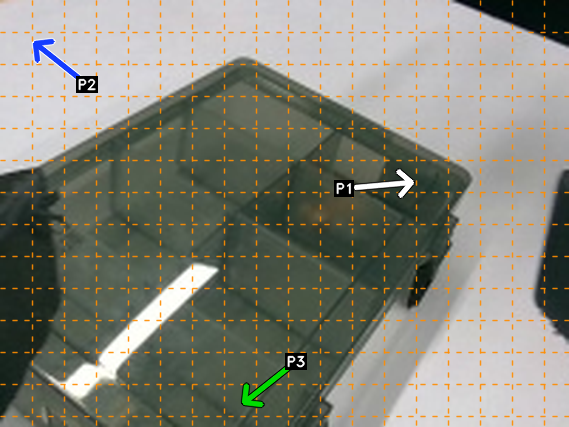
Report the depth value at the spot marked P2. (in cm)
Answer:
I'd estimate 37.5 cm.
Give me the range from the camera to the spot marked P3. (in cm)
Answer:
Close to 17.3 cm.
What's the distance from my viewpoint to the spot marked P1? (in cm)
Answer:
Roughly 29.6 cm.
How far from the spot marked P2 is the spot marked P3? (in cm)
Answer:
approx 29.5 cm
